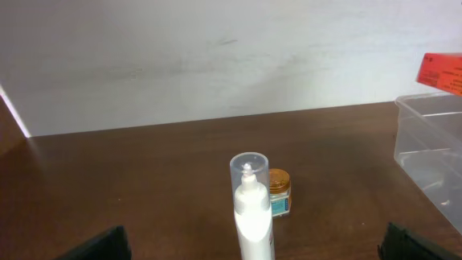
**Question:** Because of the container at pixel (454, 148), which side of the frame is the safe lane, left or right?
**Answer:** left

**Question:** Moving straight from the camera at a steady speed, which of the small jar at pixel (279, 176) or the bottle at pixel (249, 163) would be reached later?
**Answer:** the small jar

